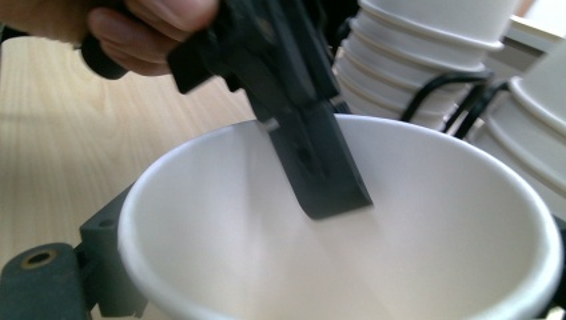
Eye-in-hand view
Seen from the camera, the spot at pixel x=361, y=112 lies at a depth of 18.8 centimetres.
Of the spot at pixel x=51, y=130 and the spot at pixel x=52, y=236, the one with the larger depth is the spot at pixel x=51, y=130.
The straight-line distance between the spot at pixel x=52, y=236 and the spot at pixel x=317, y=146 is 16.7 centimetres.
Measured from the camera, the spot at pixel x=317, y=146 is 9.6 centimetres away.
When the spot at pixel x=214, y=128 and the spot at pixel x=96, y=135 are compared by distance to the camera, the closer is the spot at pixel x=96, y=135.
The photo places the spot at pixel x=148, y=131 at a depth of 26.0 centimetres.
